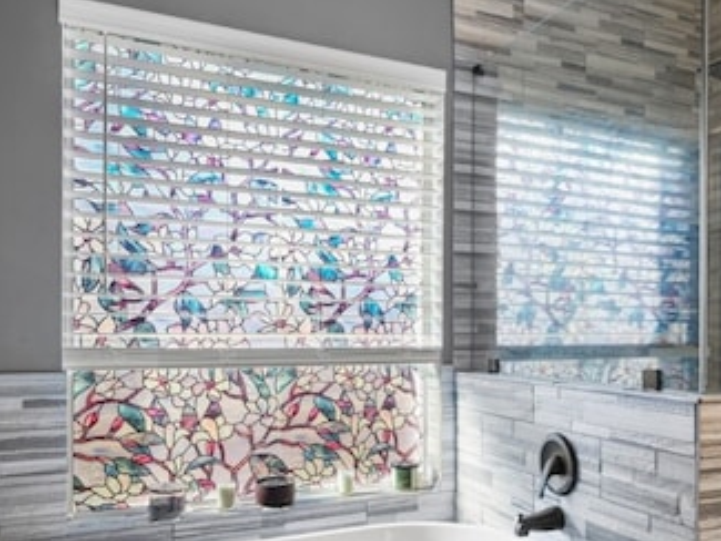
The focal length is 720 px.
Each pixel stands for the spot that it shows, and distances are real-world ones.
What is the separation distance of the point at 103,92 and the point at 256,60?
50 cm

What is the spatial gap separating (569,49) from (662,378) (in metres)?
1.23

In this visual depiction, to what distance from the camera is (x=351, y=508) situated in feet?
8.25

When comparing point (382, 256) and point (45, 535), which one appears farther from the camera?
point (382, 256)

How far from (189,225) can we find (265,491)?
35.3 inches

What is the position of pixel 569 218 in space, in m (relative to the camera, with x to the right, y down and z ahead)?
(0.69, -0.17, 2.34)

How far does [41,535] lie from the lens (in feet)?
7.26

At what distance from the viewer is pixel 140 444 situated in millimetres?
2405

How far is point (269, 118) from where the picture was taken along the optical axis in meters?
2.53

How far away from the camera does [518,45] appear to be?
8.95 ft

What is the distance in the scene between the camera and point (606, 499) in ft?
6.17

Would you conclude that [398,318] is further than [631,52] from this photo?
Yes

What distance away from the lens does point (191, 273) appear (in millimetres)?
2408

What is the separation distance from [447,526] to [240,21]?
70.8 inches

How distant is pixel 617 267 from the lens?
2.12 metres

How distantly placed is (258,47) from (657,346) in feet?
5.31

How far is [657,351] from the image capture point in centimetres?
186

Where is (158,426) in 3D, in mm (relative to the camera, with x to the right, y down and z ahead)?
(-652, 516, 2420)

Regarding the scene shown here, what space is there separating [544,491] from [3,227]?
1.78 m

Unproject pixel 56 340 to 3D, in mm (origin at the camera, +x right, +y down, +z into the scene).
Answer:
(-899, 214, 2263)

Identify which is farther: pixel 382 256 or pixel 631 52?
pixel 382 256
